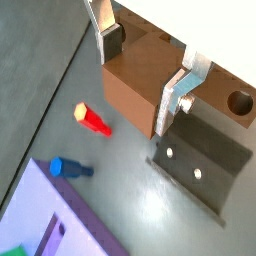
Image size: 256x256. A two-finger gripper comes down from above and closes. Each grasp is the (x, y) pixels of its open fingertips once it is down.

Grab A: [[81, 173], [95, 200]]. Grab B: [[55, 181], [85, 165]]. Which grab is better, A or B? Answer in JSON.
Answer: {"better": "B", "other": "misses"}

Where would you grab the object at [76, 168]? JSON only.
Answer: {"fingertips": [[66, 186], [71, 150]]}

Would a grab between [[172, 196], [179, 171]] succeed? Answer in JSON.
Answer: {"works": true}

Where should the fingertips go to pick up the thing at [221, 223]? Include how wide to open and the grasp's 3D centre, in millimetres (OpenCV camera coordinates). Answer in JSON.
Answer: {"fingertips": [[176, 198], [186, 177]], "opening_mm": 29, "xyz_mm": [89, 70, 245]}

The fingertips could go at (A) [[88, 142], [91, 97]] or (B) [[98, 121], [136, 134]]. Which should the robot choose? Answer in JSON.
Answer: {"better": "A", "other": "finger_hits_object"}

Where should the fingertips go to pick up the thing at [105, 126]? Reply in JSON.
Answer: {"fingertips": [[84, 134], [97, 104]]}

